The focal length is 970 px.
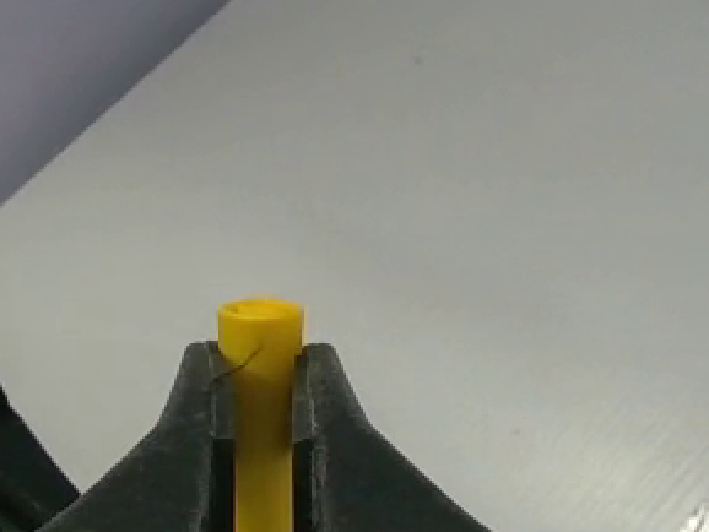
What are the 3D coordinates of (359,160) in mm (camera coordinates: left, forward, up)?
(-2, 568, 62)

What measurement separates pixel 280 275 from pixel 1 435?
0.35 meters

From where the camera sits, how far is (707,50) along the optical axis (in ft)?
1.69

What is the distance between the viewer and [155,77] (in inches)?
29.18

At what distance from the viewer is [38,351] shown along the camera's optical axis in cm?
56.9

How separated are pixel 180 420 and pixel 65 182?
0.62 meters

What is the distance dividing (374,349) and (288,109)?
22.9 cm

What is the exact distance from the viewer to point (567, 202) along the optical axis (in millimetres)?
482

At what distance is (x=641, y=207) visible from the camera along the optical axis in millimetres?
461

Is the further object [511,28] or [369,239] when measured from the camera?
[511,28]

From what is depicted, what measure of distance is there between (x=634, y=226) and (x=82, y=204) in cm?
38.1

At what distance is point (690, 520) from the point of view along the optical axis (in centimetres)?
35.4

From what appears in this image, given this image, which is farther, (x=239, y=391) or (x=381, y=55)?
(x=381, y=55)

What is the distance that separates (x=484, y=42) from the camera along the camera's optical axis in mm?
599

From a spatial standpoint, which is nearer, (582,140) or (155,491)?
(155,491)

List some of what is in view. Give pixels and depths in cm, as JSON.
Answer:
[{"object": "yellow cap", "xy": [261, 422], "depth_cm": 12.6}]

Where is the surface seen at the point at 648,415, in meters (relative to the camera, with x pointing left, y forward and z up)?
(-0.115, 0.389, -0.059)

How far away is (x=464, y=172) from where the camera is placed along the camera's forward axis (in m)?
0.53
